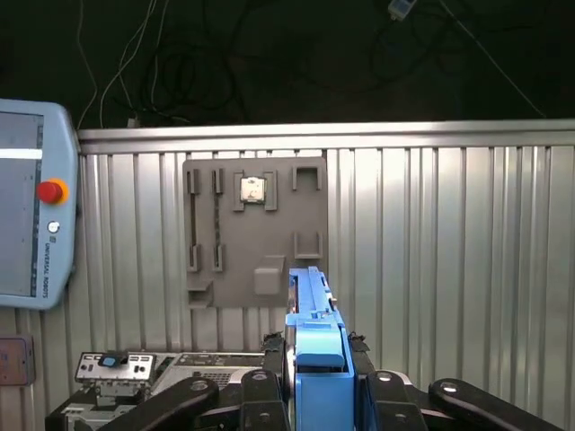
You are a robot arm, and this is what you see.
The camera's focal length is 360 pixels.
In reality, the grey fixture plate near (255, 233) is 20.6 centimeters wide.
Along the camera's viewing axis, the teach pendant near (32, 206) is 49.8 centimeters out.
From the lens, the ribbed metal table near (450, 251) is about 51.4 centimeters away.
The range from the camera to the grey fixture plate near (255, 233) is 51.5 centimeters.
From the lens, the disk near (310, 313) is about 16.0 centimeters away.
